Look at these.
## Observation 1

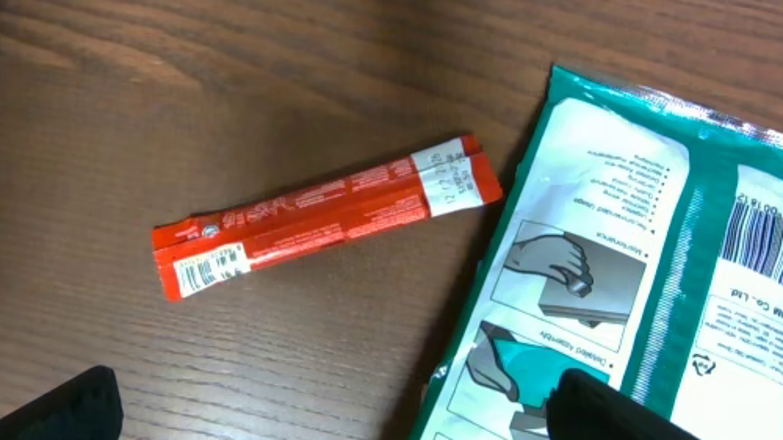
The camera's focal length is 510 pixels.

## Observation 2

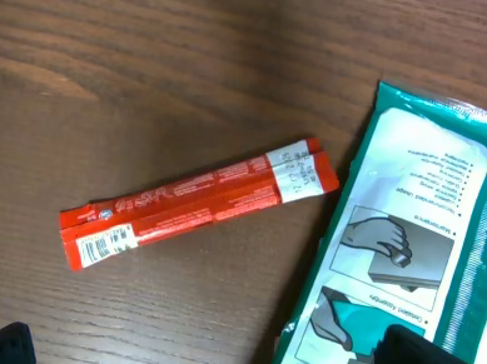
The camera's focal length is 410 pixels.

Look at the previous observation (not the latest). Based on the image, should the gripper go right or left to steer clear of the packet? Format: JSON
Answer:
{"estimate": "right"}
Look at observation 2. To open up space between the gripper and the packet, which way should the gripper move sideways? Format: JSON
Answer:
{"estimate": "right"}
